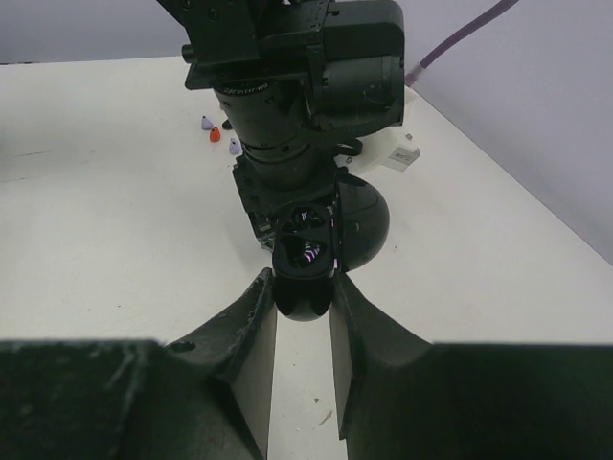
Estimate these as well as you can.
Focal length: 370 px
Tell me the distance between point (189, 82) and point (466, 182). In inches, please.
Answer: 18.5
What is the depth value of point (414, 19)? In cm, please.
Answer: 71.7
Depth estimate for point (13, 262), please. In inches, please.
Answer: 13.6
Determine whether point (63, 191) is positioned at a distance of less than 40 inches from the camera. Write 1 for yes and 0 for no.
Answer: 1
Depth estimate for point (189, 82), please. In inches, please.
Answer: 8.7
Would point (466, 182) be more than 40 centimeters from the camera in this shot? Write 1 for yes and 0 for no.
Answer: 1
